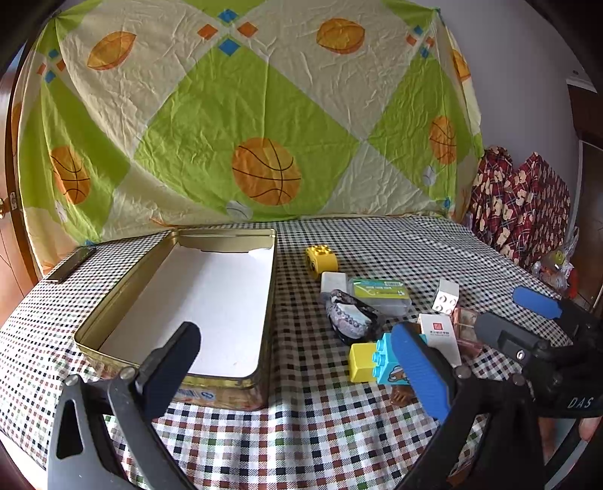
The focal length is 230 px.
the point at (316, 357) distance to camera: 21.4 centimeters
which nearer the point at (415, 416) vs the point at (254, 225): the point at (415, 416)
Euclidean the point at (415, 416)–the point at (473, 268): 36.5 centimeters
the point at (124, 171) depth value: 40.4 centimeters
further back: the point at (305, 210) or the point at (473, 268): the point at (305, 210)
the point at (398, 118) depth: 49.0 centimeters
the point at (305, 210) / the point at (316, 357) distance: 40.6 centimeters
